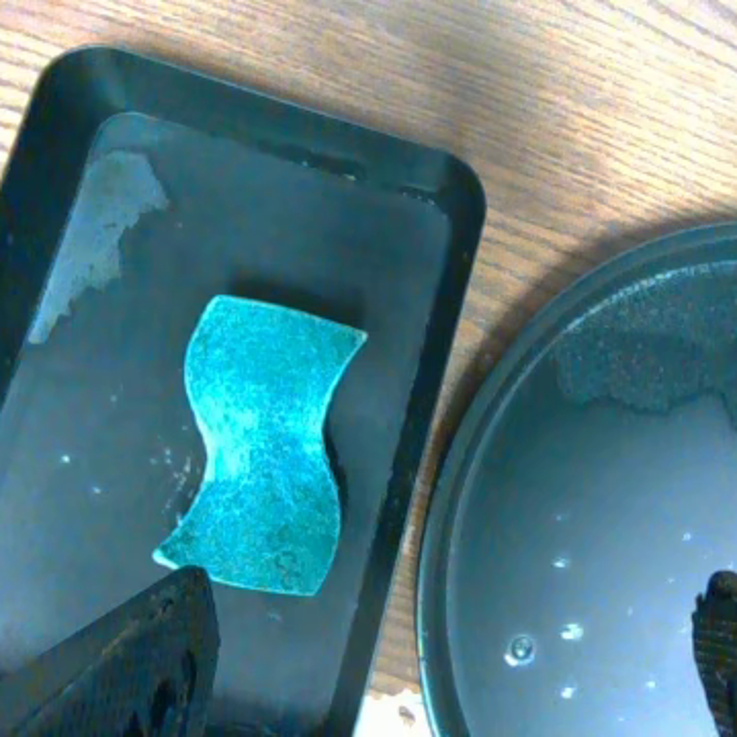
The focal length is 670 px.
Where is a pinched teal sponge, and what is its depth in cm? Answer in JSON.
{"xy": [269, 357], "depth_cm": 27.6}
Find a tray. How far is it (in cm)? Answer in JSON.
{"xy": [191, 193], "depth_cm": 30.7}
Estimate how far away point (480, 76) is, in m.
0.341
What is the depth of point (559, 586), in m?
0.315
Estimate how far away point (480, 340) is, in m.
0.327
